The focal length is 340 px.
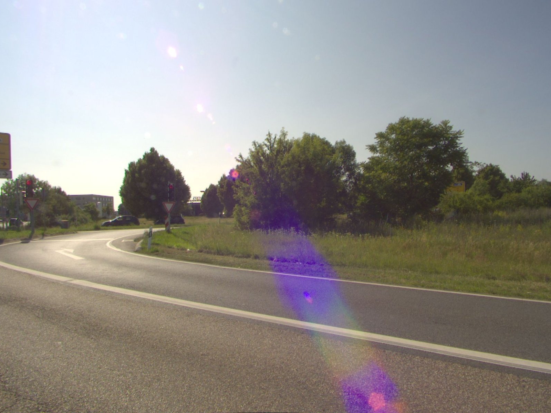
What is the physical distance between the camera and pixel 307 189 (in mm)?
23235

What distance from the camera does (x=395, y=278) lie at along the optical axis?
27.8 ft

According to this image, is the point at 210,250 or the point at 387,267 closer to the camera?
the point at 387,267

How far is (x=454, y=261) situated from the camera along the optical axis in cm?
998

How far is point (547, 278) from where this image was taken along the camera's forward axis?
8.02 metres

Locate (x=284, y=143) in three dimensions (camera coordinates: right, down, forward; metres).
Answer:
(0.70, -4.64, 25.86)

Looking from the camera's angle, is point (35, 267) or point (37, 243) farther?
point (37, 243)

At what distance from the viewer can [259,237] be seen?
1663 cm

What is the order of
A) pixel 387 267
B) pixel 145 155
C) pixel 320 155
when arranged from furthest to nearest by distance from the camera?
pixel 145 155, pixel 320 155, pixel 387 267

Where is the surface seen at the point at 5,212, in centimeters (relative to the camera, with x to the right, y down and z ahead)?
(-4695, 103, 5732)

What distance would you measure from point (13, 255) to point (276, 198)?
15.3m

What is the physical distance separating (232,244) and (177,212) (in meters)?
36.9

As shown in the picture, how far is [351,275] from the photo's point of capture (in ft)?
28.6

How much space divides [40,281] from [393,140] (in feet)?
91.4

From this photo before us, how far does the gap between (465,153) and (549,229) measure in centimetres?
1423

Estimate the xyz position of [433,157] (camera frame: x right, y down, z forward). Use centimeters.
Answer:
(1297, -392, 2836)

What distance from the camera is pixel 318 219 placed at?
2348 cm

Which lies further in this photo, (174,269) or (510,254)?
(510,254)

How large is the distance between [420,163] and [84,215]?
71.5 m

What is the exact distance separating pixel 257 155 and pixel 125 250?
1164cm

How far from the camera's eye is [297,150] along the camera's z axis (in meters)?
25.5

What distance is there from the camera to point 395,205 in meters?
28.2

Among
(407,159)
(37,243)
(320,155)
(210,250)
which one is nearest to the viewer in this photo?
(210,250)
